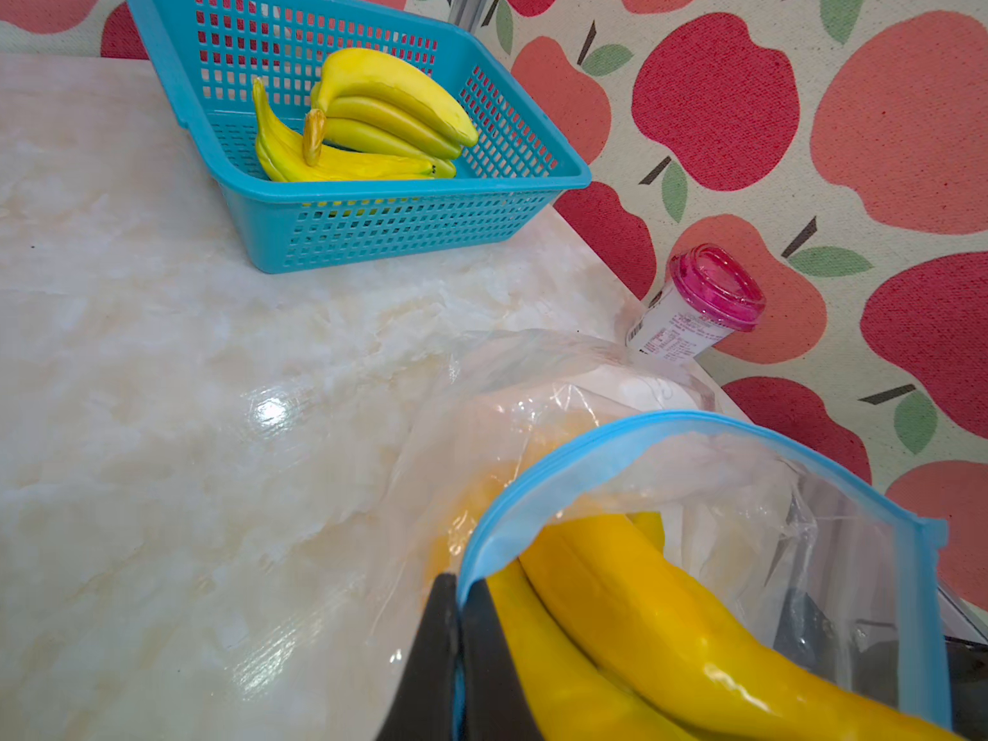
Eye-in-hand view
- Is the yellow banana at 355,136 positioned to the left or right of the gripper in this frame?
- Left
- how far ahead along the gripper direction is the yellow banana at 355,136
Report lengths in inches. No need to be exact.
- 16 in
